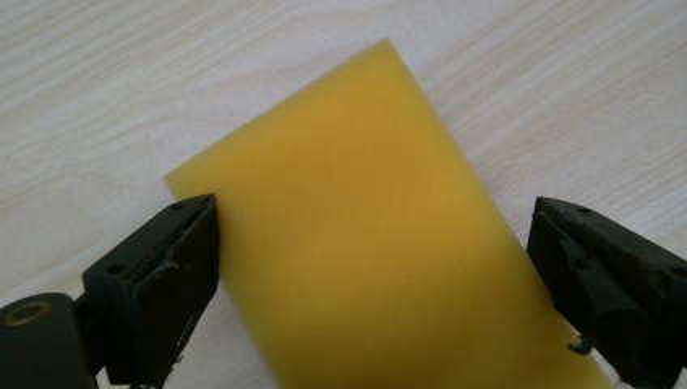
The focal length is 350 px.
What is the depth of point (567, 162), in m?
0.123
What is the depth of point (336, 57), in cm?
12.9
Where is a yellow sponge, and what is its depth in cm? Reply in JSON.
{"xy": [388, 290], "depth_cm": 9.4}
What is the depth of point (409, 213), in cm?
9.8
